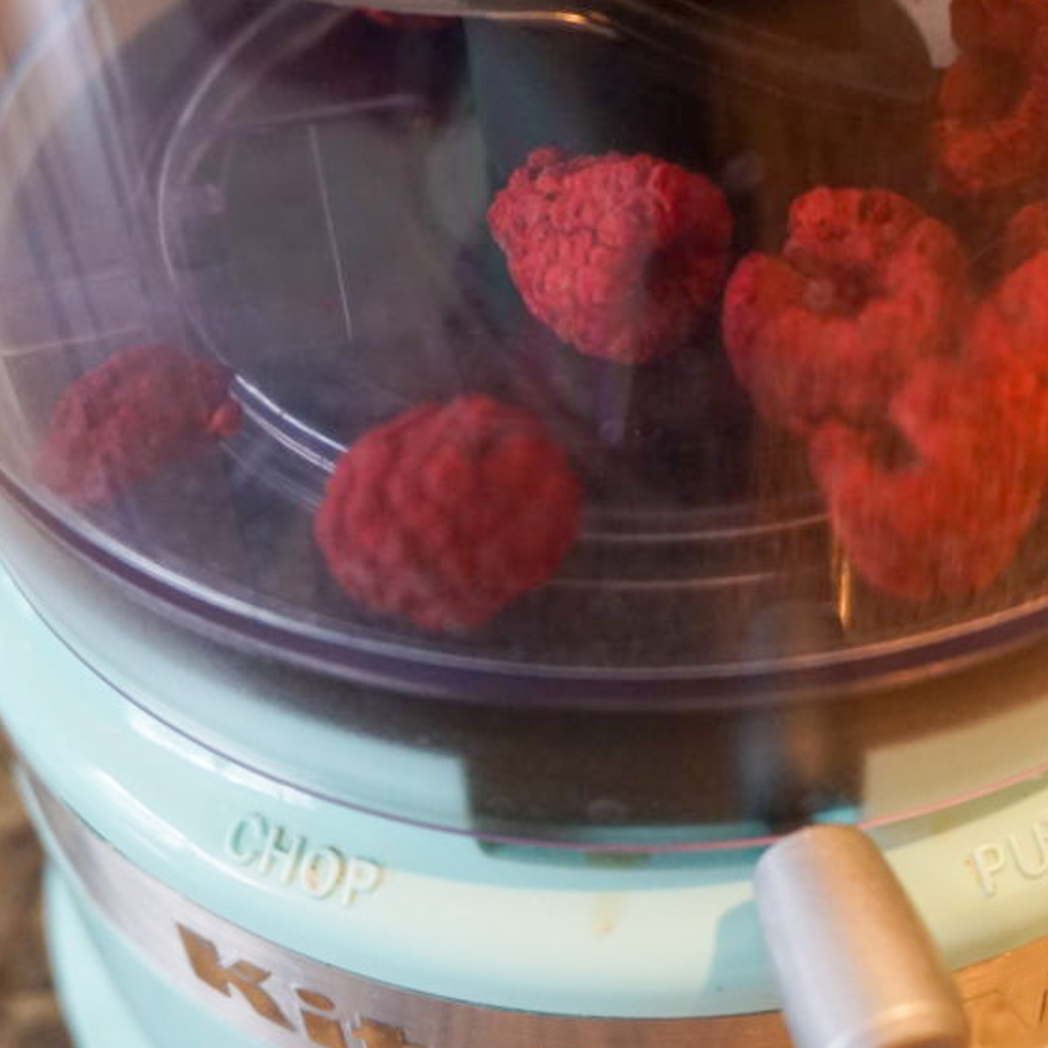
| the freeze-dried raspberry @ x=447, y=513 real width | 2.1 centimetres |
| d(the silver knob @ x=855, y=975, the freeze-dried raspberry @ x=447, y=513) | 4.8 centimetres |
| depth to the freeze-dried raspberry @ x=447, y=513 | 21.9 centimetres |
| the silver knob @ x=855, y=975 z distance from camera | 21.2 centimetres |
